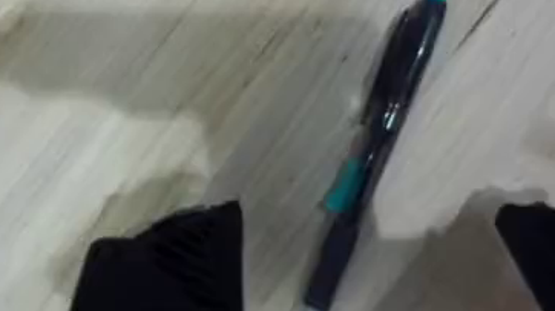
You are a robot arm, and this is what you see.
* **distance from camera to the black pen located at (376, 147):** 8.5 in
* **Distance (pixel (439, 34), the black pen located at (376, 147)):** 2.1 in
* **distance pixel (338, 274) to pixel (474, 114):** 3.4 in
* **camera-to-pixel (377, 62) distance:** 8.7 in
